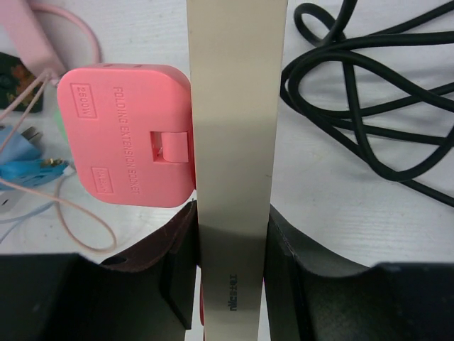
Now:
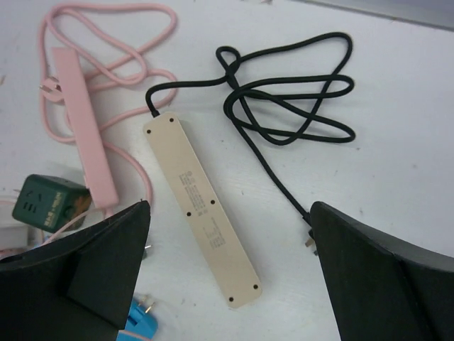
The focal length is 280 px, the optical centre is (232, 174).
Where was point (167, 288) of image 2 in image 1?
hidden
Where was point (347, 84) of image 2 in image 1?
out of view
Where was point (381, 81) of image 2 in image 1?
out of view
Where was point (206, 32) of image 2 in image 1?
out of view
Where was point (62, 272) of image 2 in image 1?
on the gripper
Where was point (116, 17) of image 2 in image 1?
out of view
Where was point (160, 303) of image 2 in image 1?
hidden
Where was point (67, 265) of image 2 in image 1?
on the gripper
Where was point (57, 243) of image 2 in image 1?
on the gripper
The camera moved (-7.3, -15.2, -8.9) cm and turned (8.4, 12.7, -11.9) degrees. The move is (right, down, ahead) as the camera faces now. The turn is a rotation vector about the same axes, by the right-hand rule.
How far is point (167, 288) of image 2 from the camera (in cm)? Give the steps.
In image 1: hidden, so can't triangulate
Depth by eye ≈ 35.8 cm
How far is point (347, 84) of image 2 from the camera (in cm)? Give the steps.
In image 1: out of view, so can't triangulate
Depth by eye ≈ 37.4 cm
